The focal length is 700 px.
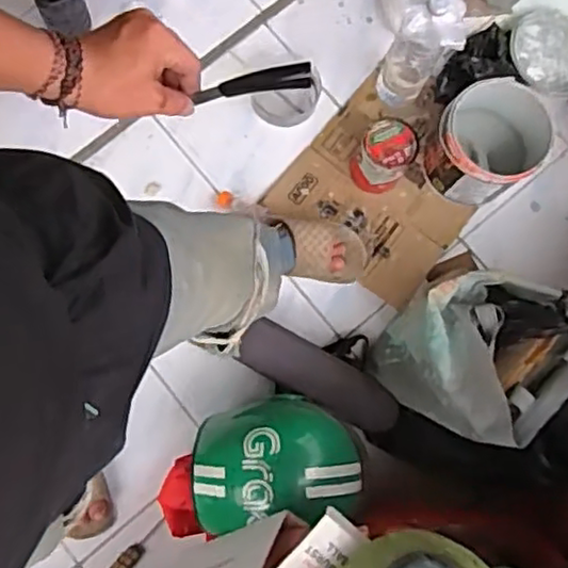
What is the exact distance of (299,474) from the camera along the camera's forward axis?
1040mm

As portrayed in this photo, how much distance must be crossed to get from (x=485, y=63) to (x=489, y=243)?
34.6 cm

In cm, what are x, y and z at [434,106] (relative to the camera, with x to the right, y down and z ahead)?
(29.0, -35.1, 137.8)

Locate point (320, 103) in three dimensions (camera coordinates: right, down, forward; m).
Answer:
(0.067, -0.351, 1.349)

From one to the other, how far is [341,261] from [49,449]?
849 mm

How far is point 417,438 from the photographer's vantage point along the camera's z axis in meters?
1.229

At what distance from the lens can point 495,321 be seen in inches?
43.26

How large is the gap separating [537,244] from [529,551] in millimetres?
610

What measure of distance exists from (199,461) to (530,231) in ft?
2.527

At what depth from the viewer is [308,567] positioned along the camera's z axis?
873 mm

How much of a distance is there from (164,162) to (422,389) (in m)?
0.636

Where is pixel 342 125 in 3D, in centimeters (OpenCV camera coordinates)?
(11.1, -31.3, 136.8)

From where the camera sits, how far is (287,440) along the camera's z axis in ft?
3.519

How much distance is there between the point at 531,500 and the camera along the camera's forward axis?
1063 millimetres

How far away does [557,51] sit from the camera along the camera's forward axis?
4.666 ft

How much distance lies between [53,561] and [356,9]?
3.940 ft

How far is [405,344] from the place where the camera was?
1.213m

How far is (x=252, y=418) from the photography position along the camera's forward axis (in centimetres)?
110.0
